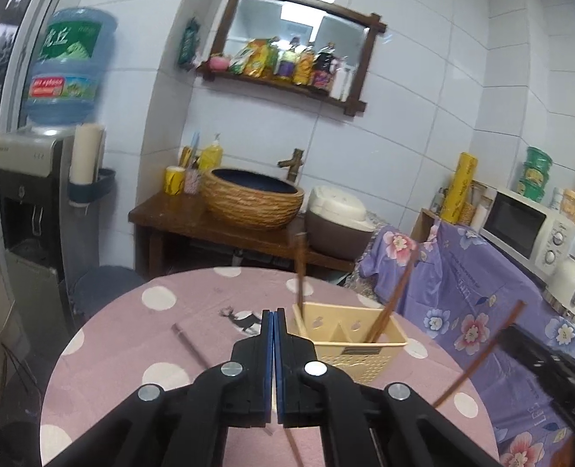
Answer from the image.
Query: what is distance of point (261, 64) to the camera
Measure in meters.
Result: 0.951 meters
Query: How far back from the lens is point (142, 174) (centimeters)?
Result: 81.9 centimeters
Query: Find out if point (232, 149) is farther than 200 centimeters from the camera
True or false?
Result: false
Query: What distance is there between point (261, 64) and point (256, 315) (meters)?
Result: 0.983 meters
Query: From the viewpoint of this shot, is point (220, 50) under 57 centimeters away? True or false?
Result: false
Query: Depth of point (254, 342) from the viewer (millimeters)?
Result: 90 millimeters
